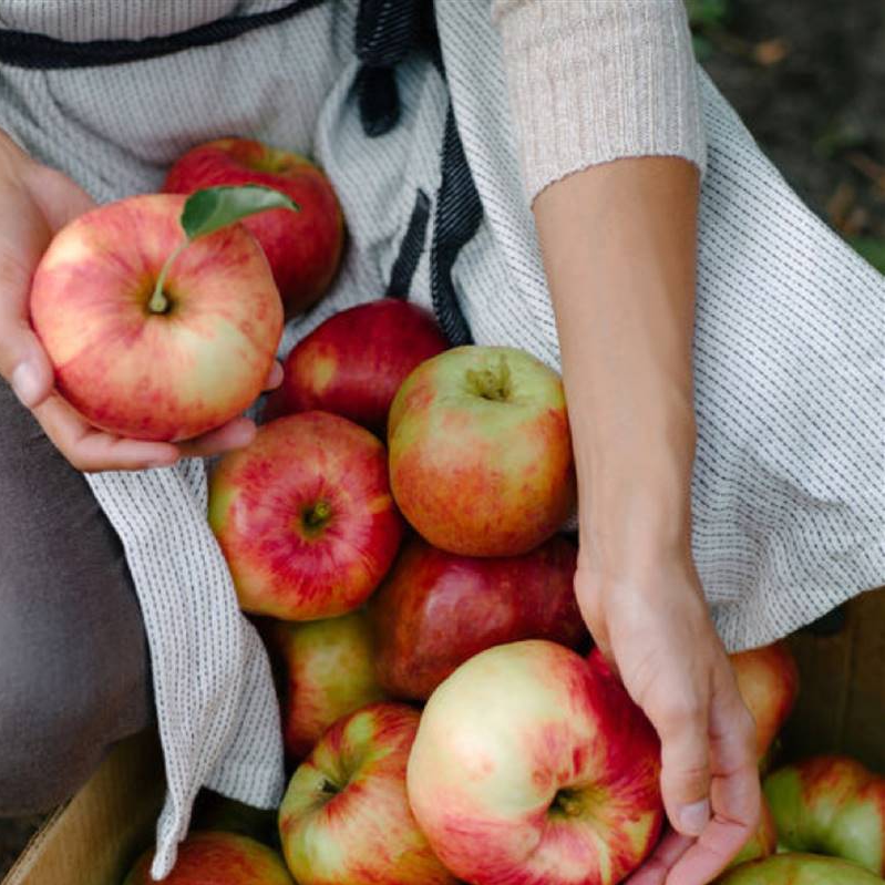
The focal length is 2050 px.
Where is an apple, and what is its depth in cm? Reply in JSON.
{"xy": [536, 773], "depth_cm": 67.1}
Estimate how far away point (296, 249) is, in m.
0.825
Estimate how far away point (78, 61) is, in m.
0.796
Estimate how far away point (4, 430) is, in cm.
73.5
